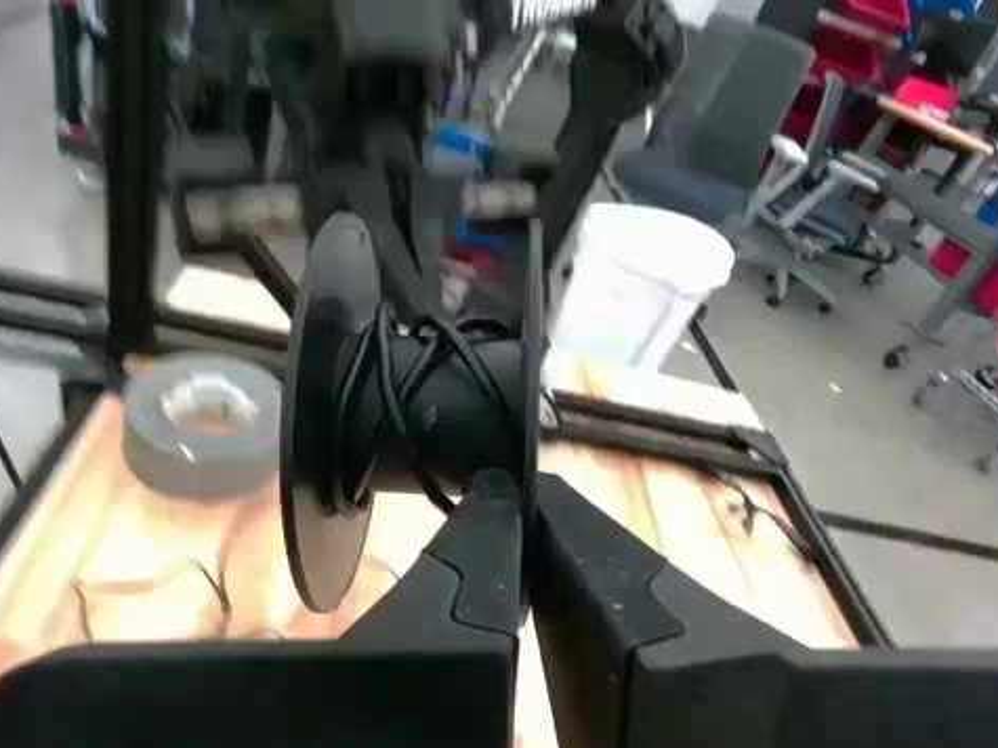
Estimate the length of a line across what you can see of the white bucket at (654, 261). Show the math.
Actual size ~ 37.4 cm
Edge pixels: (573, 271), (702, 302)
Apparent size = sqrt((702 - 573)**2 + (302 - 271)**2) = 133 px
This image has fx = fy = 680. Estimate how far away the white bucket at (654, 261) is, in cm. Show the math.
Distance from the camera = focal length * actual size / apparent size = 680 * 37.4 / 133 = 191.2 cm
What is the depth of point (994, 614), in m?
1.998
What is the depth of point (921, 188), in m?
3.359
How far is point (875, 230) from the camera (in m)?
3.617
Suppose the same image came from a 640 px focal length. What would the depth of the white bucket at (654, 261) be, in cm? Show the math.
Distance from the camera = focal length * actual size / apparent size = 640 * 37.4 / 133 = 180.0 cm
